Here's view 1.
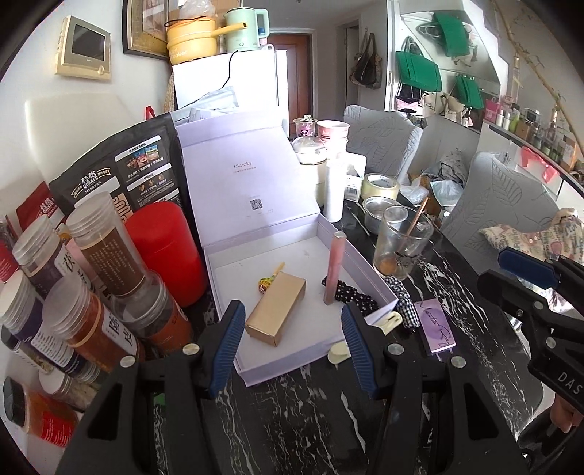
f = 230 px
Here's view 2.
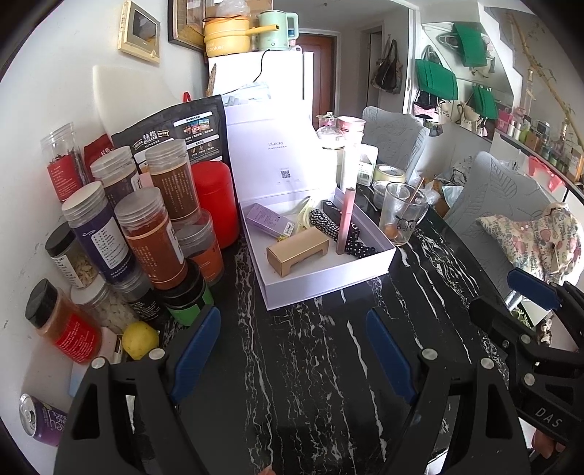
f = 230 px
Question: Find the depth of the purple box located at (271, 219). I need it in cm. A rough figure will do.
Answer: 44 cm

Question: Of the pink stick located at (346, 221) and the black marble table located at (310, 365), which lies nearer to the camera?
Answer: The black marble table

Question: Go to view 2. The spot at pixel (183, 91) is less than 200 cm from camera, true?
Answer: Yep

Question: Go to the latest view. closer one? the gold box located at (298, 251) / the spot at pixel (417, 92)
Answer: The gold box located at (298, 251)

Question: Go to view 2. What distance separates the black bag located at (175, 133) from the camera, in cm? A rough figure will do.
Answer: 35 cm

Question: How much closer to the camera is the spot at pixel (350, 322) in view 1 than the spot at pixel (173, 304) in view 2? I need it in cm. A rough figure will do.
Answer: 16 cm

